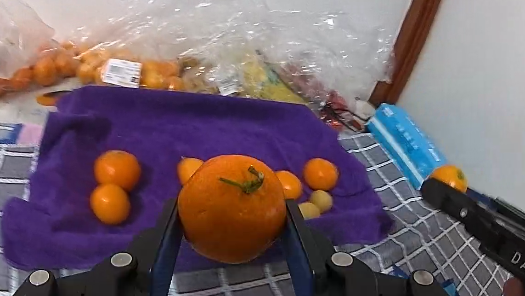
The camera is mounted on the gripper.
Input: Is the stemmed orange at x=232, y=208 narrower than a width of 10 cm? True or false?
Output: True
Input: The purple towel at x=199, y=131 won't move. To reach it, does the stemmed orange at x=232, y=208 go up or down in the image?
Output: Up
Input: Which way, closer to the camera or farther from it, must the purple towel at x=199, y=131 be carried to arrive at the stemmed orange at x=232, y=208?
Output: Closer
